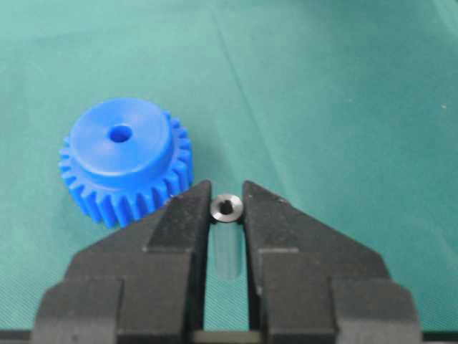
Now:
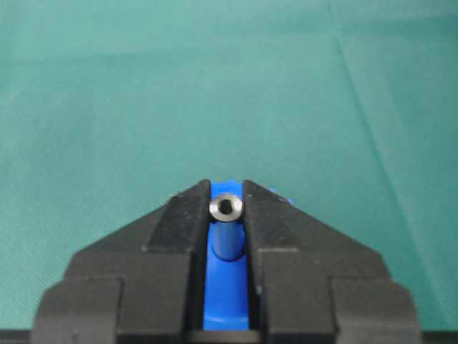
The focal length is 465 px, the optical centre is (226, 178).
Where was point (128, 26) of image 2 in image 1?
[53, 17]
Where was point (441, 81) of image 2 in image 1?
[289, 35]
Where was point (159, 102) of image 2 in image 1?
[78, 66]
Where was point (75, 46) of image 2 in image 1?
[11, 34]
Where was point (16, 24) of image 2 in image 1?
out of view
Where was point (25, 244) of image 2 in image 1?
out of view
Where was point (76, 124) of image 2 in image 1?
[15, 86]
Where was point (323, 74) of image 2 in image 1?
[202, 38]
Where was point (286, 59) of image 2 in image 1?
[175, 30]
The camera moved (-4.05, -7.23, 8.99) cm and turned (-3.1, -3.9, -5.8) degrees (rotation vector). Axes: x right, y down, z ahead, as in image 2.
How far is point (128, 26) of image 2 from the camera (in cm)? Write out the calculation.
In image 1: (53, 17)
Lens distortion: small
Corrected for the turn = (53, 17) rotated by (3.1, 3.9, 5.8) degrees = (103, -23)
Parallax in y = -23 − 26 = -49 px
Pixels from centre = -23 − 178 = -201 px
Depth = (focal length × move down − pixels from centre × move ahead) ÷ parallax = (465 × (-7.23) − (-201) × 8.99) ÷ (-49) = (-3361.95 − (-1806.99)) ÷ (-49) = -1554.96 ÷ (-49) = 31.7 cm
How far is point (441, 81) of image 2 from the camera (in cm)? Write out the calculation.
In image 1: (289, 35)
Lens distortion: small
Corrected for the turn = (289, 35) rotated by (3.1, 3.9, 5.8) degrees = (339, 14)
Parallax in x = 339 − 441 = -102 px
Pixels from centre = 339 − 226 = 113 px
Depth = (focal length × move right − pixels from centre × move ahead) ÷ parallax = (465 × (-4.05) − 113 × 8.99) ÷ (-102) = (-1883.25 − 1015.87) ÷ (-102) = -2899.12 ÷ (-102) = 28.4 cm
